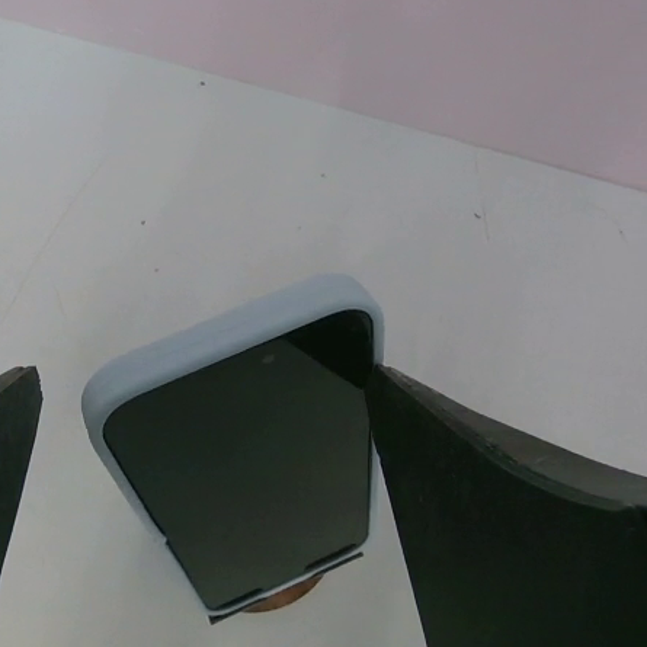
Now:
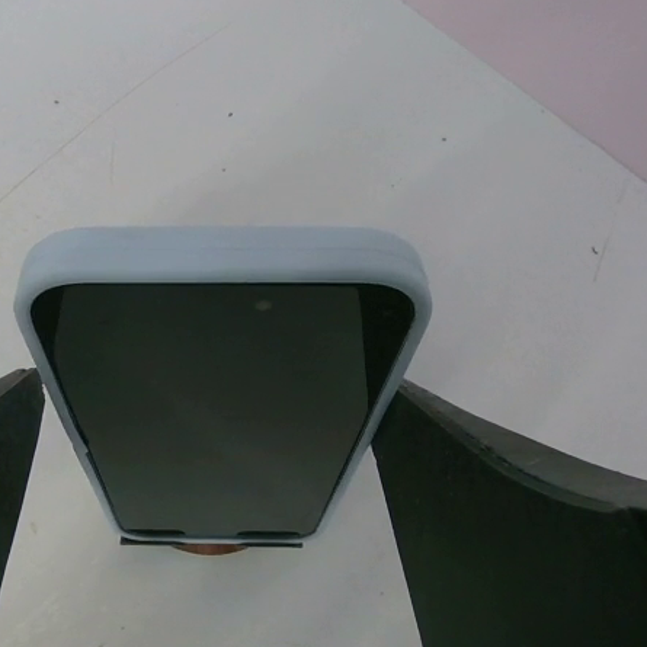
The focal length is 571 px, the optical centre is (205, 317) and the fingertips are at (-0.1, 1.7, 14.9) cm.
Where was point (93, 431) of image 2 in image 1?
[167, 521]
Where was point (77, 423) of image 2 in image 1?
[152, 516]
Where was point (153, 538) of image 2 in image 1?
[237, 606]
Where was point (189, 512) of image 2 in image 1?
[262, 568]
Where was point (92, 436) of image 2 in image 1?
[167, 526]
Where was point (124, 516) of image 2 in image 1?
[208, 596]
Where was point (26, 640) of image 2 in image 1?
out of view
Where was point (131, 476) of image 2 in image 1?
[206, 553]
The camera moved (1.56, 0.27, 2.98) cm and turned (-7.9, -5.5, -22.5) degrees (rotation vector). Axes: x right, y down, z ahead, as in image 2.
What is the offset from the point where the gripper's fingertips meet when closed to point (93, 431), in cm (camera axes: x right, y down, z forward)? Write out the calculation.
In image 1: (167, 521)
Lens distortion: small
Corrected for the turn = (167, 521) rotated by (7.9, 5.5, 22.5) degrees = (164, 419)
Disparity in x = 164 - 93 = 71 px
Pixels from centre = 164 - 205 = -41 px
Depth = (focal length · move right - pixels from centre · move ahead) / disparity = (571 · 1.56 - (-41) · 2.98) / 71 = (890.76 - (-122.18)) / 71 = 1012.94 / 71 = 14.3 cm
Right of the camera = (x - centre x) · depth / focal length = (93 - 205) · 14.3 / 571 = -2.8 cm
Down from the camera = (y - centre y) · depth / focal length = (431 - 317) · 14.3 / 571 = 2.9 cm
Offset = (right, down, depth) - fingertips = (-2.8, 2.9, 14.3) - (-0.1, 1.7, 14.9) = (-2.7, 1.2, -0.6) cm
Between the fingers? maybe
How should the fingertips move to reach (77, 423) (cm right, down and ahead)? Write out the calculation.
In image 1: (152, 516)
Lens distortion: small
Corrected for the turn = (152, 516) rotated by (7.9, 5.5, 22.5) degrees = (153, 409)
Disparity in x = 153 - 77 = 76 px
Pixels from centre = 153 - 205 = -52 px
Depth = (focal length · move right - pixels from centre · move ahead) / disparity = (571 · 1.56 - (-52) · 2.98) / 76 = (890.76 - (-154.96)) / 76 = 1045.72 / 76 = 13.8 cm
Right of the camera = (x - centre x) · depth / focal length = (77 - 205) · 13.8 / 571 = -3.1 cm
Down from the camera = (y - centre y) · depth / focal length = (423 - 317) · 13.8 / 571 = 2.6 cm
Offset = (right, down, depth) - fingertips = (-3.1, 2.6, 13.8) - (-0.1, 1.7, 14.9) = (-3.0, 0.9, -1.1) cm
Between the fingers? maybe
